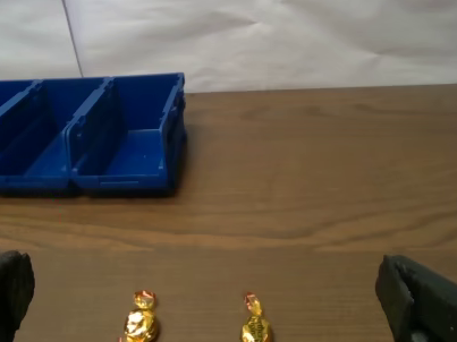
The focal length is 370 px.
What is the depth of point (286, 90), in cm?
59.2
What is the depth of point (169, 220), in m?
0.35
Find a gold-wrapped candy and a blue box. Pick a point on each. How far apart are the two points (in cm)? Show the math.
Gold-wrapped candy: pixel (141, 324), depth ≈ 24.7 cm
Blue box: pixel (99, 142), depth ≈ 41.0 cm
Gap in the image plane ≈ 14.4 cm
Depth gap = 41.0 - 24.7 = 16.3 cm
Distance = sqrt(gap in the image plane^2 + depth gap^2) = sqrt(14.4^2 + 16.3^2) = 21.7 cm
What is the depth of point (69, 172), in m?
0.36
